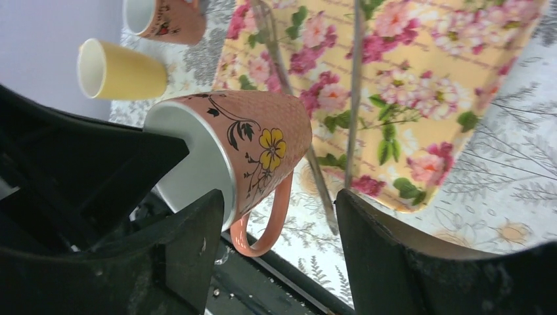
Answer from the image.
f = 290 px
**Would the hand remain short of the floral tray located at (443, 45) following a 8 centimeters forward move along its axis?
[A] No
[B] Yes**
[B]

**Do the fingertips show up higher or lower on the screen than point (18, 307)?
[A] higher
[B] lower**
[A]

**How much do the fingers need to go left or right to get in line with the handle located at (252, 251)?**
Left by 1.9 centimeters

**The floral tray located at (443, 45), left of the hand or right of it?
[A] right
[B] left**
[A]

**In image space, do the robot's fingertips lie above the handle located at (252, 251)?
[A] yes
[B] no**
[A]

